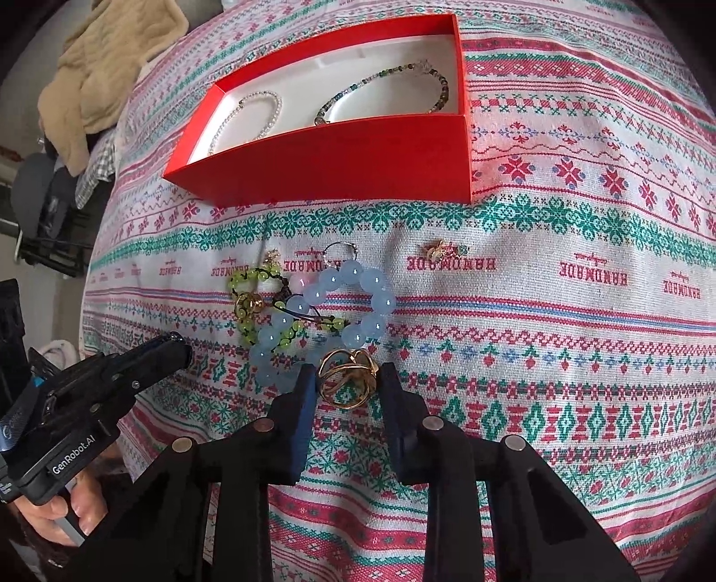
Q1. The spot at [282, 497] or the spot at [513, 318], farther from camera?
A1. Probably the spot at [282, 497].

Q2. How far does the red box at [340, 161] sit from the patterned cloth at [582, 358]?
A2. I get 13.9 centimeters.

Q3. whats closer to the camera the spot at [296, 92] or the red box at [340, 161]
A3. The red box at [340, 161], it seems.

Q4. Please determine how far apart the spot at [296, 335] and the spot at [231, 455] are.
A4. They're about 8.4 centimeters apart.

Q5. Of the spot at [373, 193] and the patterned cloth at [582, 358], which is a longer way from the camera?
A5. The more distant is the spot at [373, 193].

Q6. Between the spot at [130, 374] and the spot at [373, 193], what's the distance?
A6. Around 16.4 centimeters, point to point.

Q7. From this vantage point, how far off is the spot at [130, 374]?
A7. Depth: 11.4 centimeters.

